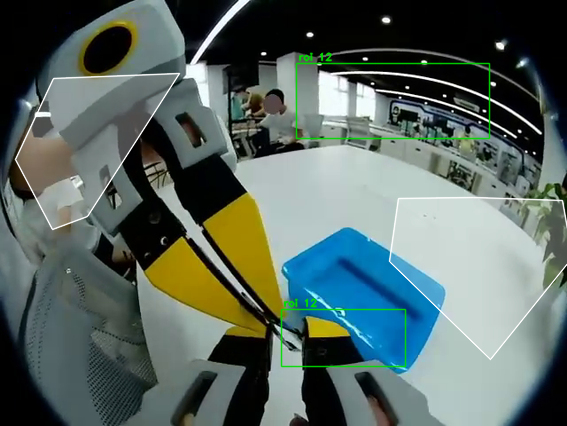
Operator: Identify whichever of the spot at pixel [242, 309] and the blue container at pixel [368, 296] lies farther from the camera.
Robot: the blue container at pixel [368, 296]
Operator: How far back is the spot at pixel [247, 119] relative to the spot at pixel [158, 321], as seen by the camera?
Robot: 140.8 cm
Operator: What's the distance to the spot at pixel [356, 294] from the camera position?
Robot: 21.8 cm
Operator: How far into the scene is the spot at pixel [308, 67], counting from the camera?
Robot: 283.6 cm
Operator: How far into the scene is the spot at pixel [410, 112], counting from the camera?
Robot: 329.1 cm
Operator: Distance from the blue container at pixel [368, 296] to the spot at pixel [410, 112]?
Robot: 522.2 cm
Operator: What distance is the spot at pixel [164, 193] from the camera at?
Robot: 52.0 cm
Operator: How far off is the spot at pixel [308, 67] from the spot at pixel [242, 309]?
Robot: 432.8 cm
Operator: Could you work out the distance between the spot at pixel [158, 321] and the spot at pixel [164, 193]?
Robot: 47.2 cm
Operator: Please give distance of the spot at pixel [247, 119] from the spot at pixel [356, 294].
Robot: 183.0 cm
